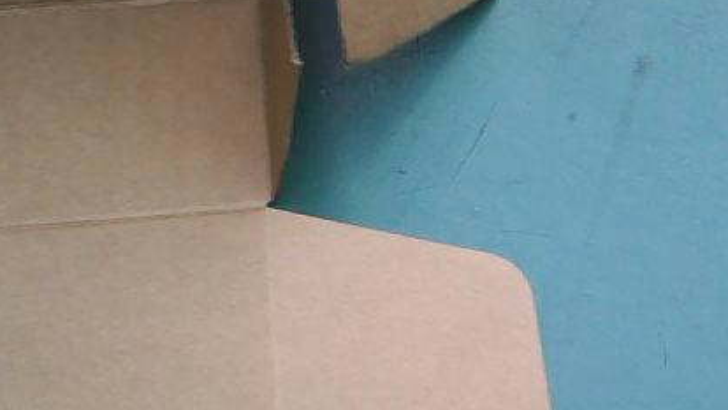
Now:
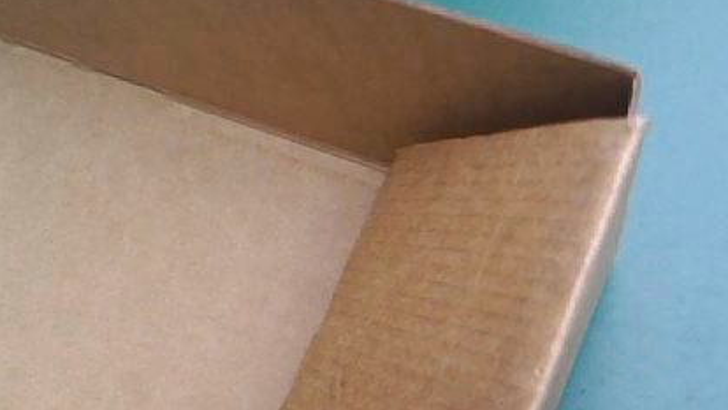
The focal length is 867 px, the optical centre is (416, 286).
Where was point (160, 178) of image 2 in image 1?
out of view
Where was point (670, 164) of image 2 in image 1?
out of view
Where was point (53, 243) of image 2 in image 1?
out of view
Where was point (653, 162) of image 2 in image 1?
out of view
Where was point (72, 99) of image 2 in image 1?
out of view
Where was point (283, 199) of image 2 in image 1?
out of view
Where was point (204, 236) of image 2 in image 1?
out of view
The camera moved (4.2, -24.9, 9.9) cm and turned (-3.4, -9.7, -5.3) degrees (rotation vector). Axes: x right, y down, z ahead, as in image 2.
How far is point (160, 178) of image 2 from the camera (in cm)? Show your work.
Match in image 1: out of view, so can't triangulate
Depth ≈ 31.5 cm
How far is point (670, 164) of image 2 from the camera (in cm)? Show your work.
Match in image 1: out of view, so can't triangulate
Depth ≈ 29.1 cm
